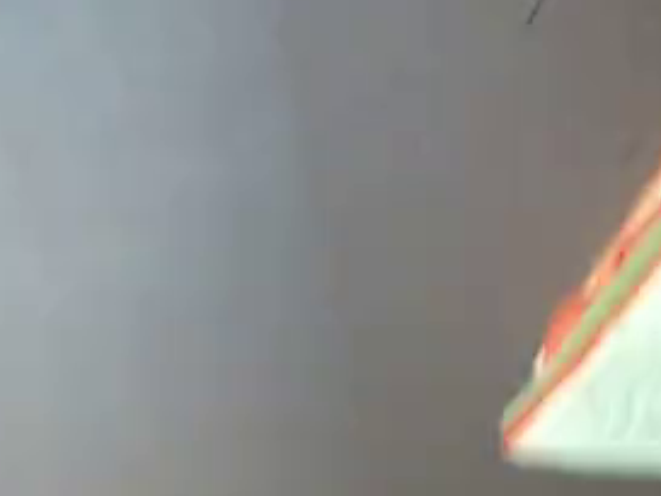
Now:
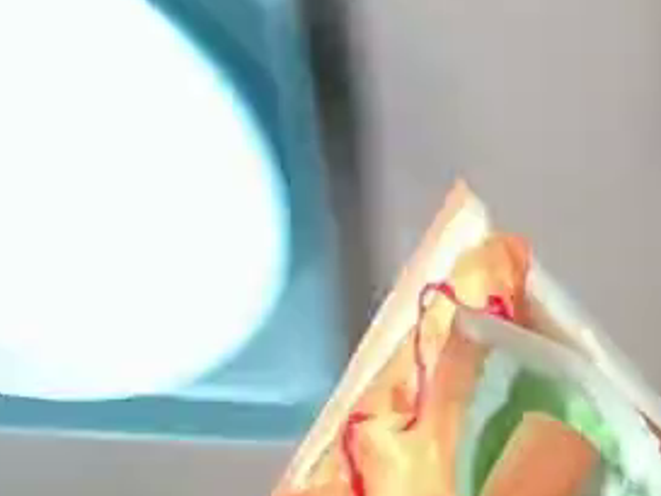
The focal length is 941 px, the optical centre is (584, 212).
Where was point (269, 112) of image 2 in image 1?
out of view
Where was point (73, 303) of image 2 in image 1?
out of view
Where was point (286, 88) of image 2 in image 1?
out of view
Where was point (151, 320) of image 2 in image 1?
out of view
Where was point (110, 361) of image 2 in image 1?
out of view
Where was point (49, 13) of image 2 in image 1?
out of view
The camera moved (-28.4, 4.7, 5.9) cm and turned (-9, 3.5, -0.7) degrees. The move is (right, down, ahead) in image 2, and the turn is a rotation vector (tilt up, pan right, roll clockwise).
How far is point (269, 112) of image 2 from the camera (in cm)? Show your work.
Same point in image 1: out of view, so can't triangulate
Depth ≈ 28.5 cm
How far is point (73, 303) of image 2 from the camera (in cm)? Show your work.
Same point in image 1: out of view, so can't triangulate
Depth ≈ 29.3 cm
